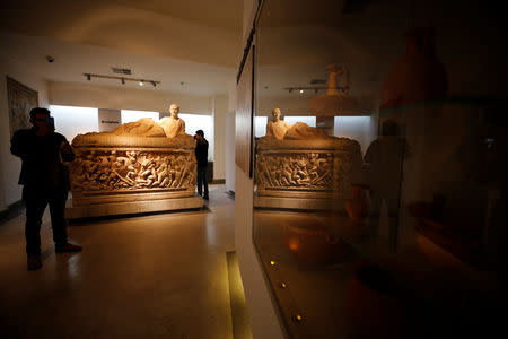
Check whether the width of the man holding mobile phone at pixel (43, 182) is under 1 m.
Yes
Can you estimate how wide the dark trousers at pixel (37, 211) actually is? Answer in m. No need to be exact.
0.44 m
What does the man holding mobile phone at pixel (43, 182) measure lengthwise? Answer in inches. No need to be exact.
70 in
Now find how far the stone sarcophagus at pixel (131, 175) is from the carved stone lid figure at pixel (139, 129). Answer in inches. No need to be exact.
34 in
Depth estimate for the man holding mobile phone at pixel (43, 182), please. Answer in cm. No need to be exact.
300 cm
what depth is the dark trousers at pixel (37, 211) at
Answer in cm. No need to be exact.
299 cm
